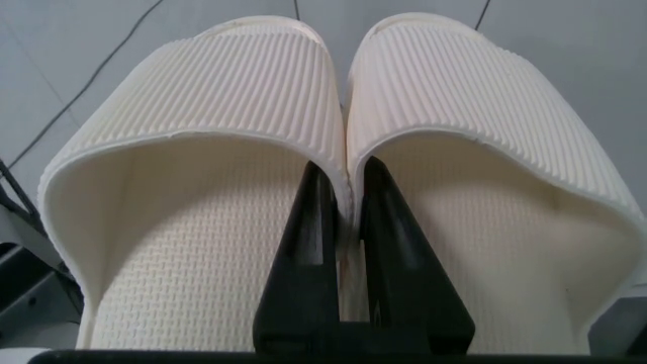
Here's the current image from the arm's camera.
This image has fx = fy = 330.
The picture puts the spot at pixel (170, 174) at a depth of 15.6 cm.
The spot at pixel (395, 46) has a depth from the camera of 14.1 cm.
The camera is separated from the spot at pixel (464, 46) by 13.9 cm.
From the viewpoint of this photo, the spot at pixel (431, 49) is 13.5 cm away.
